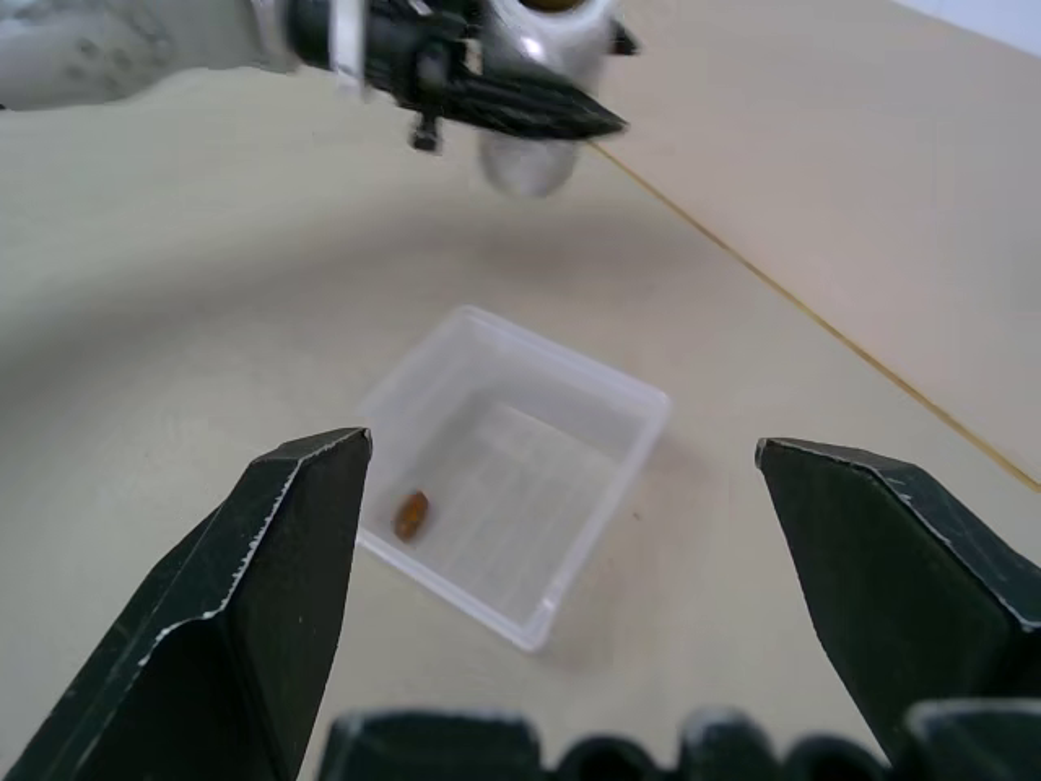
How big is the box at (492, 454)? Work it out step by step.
Real span ≈ 12.0 cm
Edges: (420, 583), (555, 343)
Span in pixels = sqrt((555 - 420)^2 + (583 - 343)^2) = 275 px
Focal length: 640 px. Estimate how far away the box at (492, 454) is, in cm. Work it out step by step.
Distance from the camera = focal length * real span / span in pixels = 640 * 12.0 / 275 = 27.9 cm
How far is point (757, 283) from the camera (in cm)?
34.4
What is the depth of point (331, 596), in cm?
8.5
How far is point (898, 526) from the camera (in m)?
0.071
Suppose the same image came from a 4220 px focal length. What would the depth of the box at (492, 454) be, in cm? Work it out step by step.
Distance from the camera = focal length * real span / span in pixels = 4220 * 12.0 / 275 = 184.1 cm
